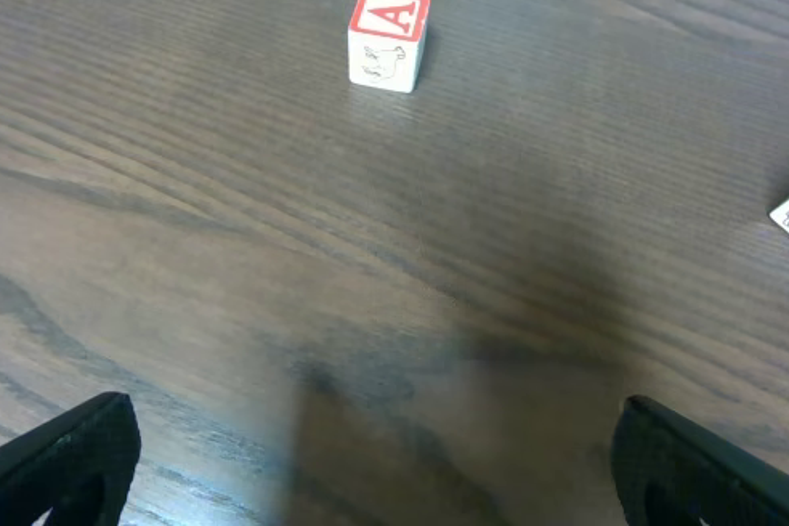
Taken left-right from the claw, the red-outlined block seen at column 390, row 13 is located 0.9 centimeters right.
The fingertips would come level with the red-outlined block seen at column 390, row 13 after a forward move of 17.0 centimeters.
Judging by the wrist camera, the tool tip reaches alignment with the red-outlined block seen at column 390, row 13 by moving up.
